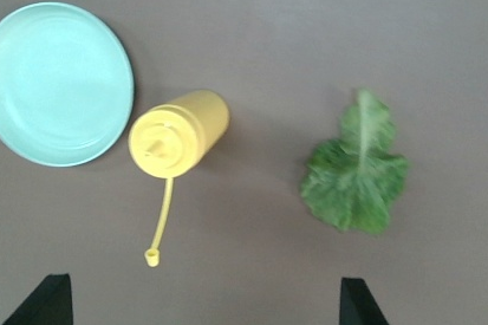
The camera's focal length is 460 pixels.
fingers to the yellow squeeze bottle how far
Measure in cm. It measures 23.3 cm.
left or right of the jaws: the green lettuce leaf Right!
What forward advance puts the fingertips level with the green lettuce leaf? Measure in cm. That'd be 35.8 cm.
